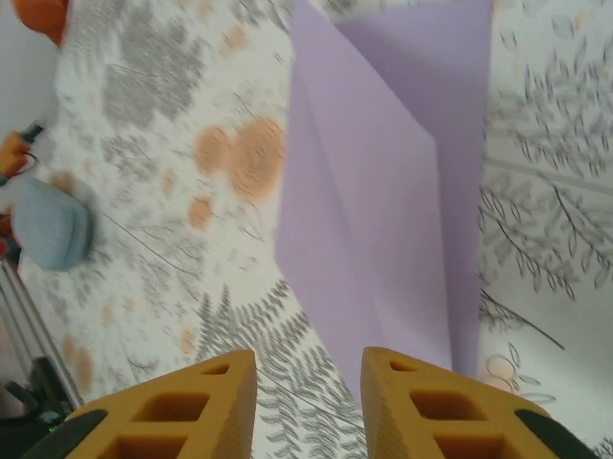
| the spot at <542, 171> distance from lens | 12 cm |
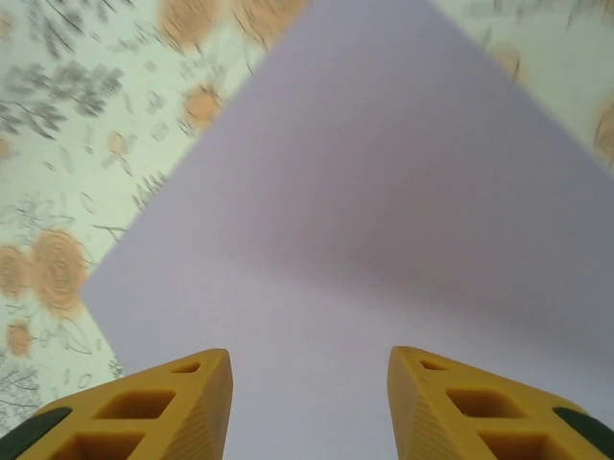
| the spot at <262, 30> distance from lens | 14 cm |
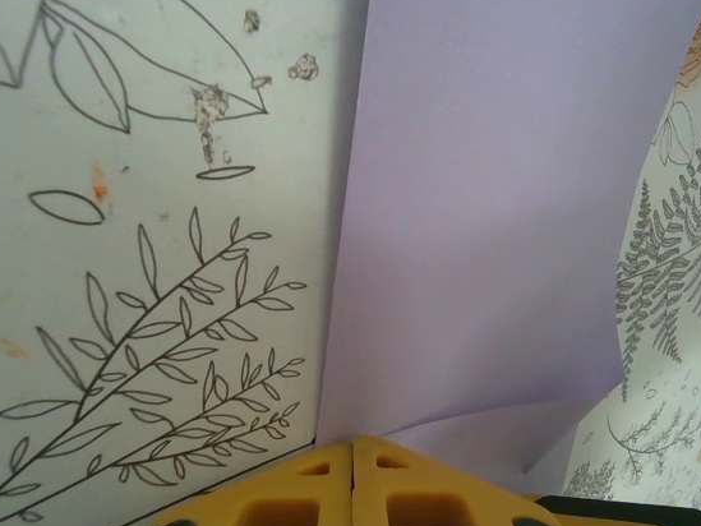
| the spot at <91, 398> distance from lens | 6 cm |
